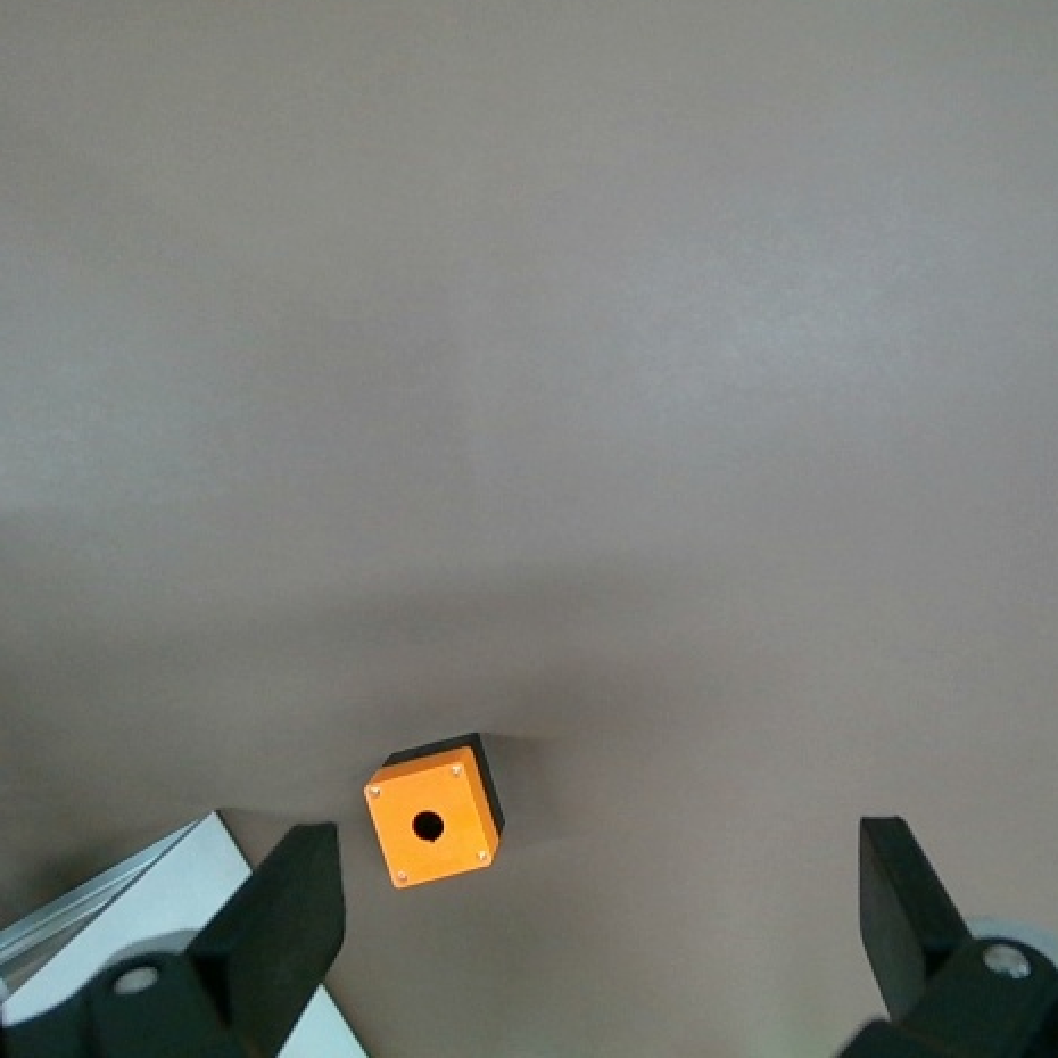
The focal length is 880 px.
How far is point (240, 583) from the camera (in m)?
0.650
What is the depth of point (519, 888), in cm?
67.6
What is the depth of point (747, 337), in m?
0.635
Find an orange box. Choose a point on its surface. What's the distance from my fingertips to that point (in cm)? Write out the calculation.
Where the fingertips would meet: at (600, 836), depth ≈ 16.4 cm
Orange box: at (437, 820), depth ≈ 61.8 cm
Forward = object depth - fingertip depth = 61.8 - 16.4 = 45.4 cm
Right of the fingertips ≈ -14.5 cm
Down from the fingertips ≈ 15.5 cm
Straight-line distance = √(forward² + right² + down²) = √(45.4² + (-14.5)² + 15.5²) = 50.1 cm
